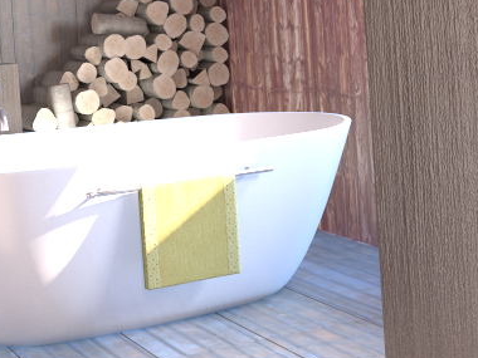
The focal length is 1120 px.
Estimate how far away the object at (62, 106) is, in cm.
606.7
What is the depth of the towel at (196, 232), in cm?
386.0
